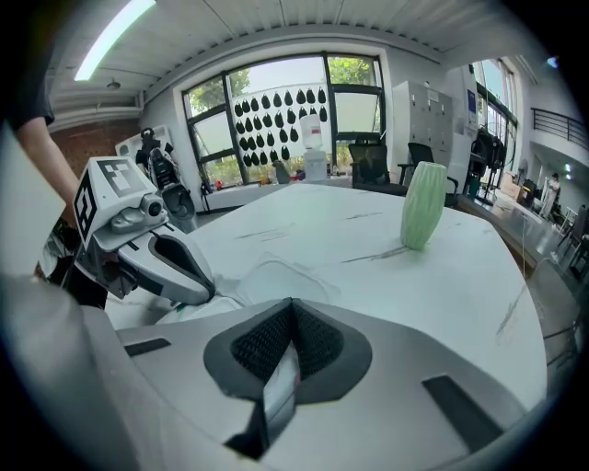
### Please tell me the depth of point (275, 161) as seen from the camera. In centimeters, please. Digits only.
220.7

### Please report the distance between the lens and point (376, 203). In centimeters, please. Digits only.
33.7

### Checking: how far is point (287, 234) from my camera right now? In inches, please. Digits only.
10.4

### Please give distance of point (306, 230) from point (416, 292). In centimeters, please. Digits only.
20.3

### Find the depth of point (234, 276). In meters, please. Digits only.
0.182

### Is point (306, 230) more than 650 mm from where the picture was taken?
No

